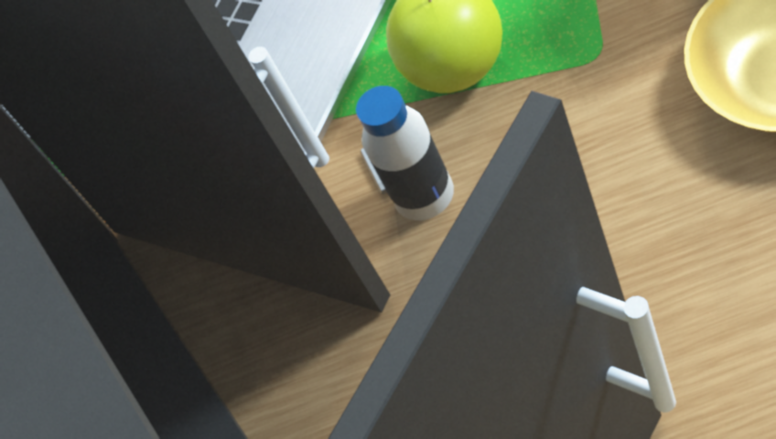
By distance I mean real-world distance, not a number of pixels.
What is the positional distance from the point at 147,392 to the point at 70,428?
381 mm

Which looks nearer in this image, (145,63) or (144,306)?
(145,63)

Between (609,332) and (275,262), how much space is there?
0.29 meters

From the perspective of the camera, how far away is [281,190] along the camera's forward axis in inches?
32.40

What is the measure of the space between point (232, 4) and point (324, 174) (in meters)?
0.18

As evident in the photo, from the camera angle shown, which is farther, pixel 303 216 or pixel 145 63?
pixel 303 216

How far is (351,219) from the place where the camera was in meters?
0.98

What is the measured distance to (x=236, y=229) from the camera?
0.91 metres

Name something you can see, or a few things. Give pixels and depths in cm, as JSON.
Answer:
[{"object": "bottle", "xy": [404, 155], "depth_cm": 90.3}]

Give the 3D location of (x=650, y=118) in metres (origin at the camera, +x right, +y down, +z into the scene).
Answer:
(0.176, -0.068, 0.955)

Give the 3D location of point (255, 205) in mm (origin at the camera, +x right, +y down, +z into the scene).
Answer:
(-80, -9, 861)

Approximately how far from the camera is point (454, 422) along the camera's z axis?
58.6 cm

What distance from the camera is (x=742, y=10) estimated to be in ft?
3.14

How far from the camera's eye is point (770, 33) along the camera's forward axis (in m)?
0.96

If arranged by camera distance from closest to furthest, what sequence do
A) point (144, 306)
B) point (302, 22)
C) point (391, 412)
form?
point (391, 412) → point (144, 306) → point (302, 22)

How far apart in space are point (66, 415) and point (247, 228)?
348 mm

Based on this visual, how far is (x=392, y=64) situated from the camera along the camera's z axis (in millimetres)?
1042

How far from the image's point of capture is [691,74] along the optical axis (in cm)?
92.4
